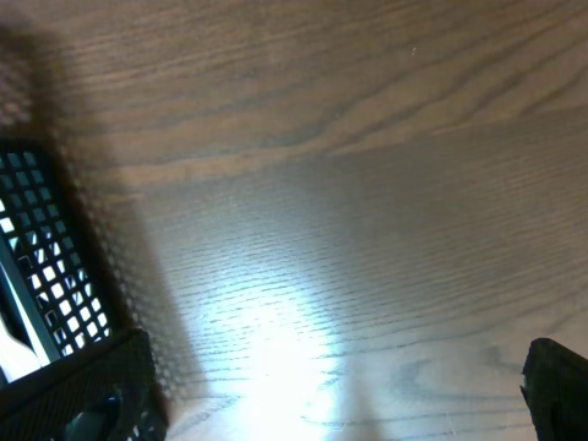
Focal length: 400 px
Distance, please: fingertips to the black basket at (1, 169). 25.4 centimetres in a straight line.
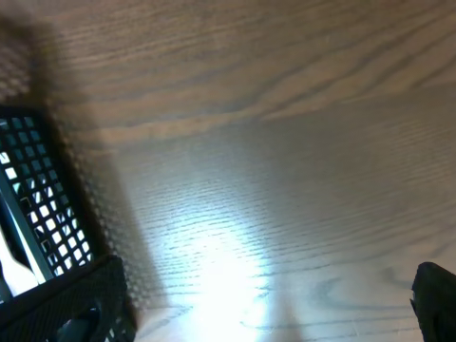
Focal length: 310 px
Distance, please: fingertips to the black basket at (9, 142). 24.9 centimetres in a straight line.
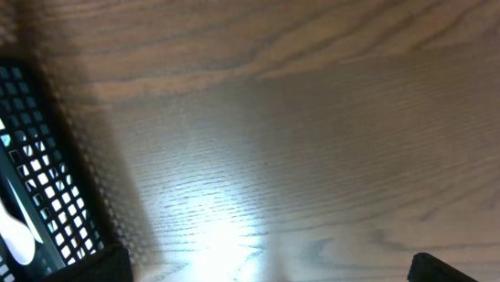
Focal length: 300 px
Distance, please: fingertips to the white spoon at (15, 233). 32.9 centimetres in a straight line.
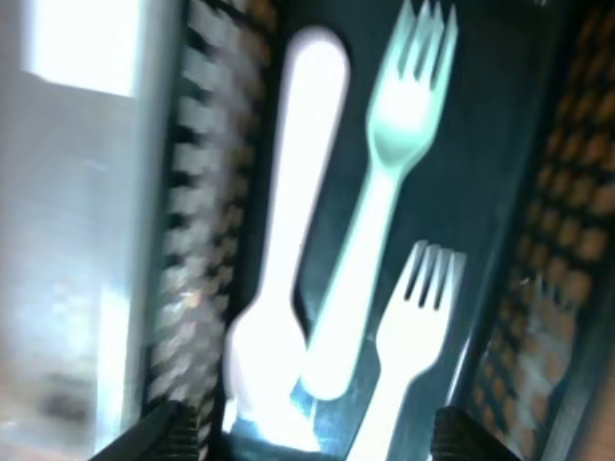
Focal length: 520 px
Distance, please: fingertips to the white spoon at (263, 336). 12.8 centimetres in a straight line.
